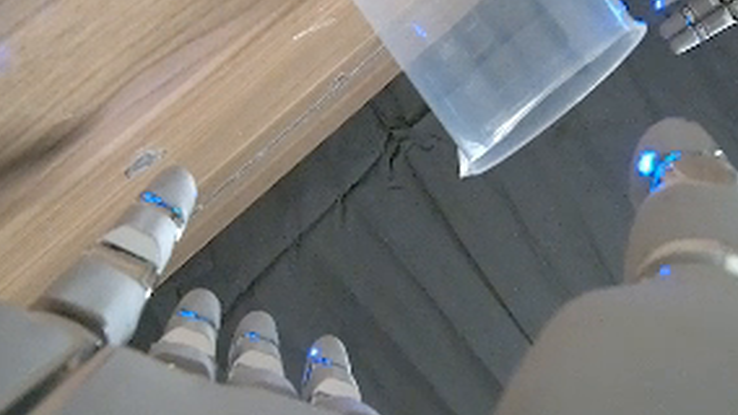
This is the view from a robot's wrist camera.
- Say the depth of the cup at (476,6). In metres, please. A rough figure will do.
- about 0.18 metres
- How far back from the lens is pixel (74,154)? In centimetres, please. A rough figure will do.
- about 20 centimetres
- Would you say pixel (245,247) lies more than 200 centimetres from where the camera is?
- nope
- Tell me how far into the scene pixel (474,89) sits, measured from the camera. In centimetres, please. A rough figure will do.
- about 19 centimetres
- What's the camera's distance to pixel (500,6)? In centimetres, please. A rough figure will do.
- about 18 centimetres
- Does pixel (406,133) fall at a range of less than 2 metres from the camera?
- yep
